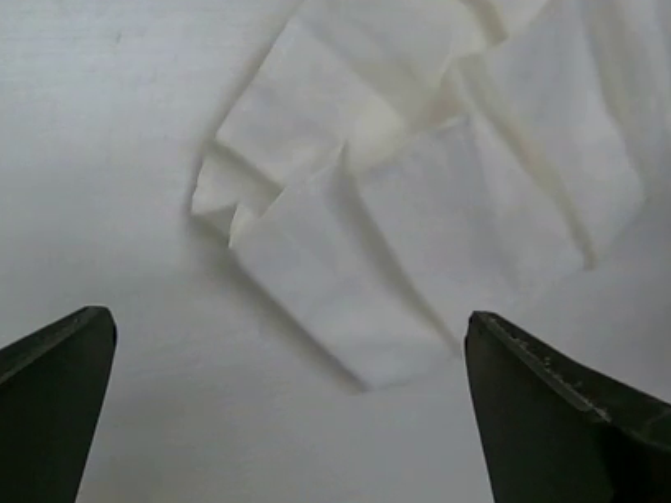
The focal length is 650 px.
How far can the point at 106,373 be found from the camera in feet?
0.481

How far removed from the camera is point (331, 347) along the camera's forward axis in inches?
14.47

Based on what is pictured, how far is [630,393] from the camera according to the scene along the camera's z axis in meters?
0.093

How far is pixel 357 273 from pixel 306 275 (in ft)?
0.101

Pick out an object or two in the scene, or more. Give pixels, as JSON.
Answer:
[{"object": "clothing", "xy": [454, 179]}]

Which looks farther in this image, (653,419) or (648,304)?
(648,304)

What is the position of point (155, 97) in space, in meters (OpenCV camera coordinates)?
(-0.092, -0.078, 0.325)

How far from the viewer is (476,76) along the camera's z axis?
395mm

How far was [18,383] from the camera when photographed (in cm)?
10.2

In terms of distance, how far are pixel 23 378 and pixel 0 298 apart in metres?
0.227

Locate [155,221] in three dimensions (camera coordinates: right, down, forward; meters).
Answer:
(-0.093, -0.016, 0.328)

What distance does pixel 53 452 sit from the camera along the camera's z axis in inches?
4.55

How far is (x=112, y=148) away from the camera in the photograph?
0.319 meters

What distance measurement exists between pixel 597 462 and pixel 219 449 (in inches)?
11.51

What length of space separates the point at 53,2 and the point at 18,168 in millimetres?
82

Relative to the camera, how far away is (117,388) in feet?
1.065

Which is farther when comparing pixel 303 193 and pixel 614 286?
pixel 614 286

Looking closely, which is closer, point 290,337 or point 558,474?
point 558,474
